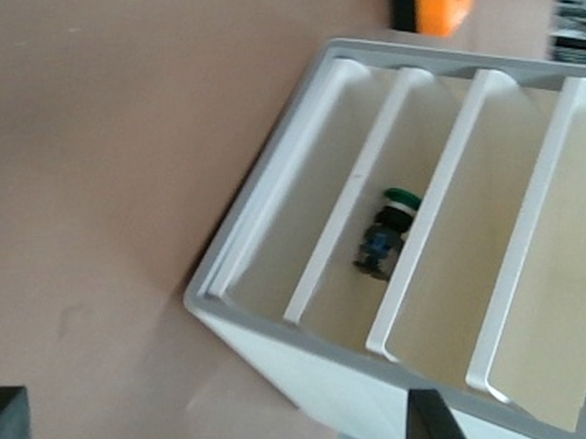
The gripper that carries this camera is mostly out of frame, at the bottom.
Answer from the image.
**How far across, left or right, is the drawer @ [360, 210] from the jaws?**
right 9.4 cm

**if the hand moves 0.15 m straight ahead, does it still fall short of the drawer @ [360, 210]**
yes

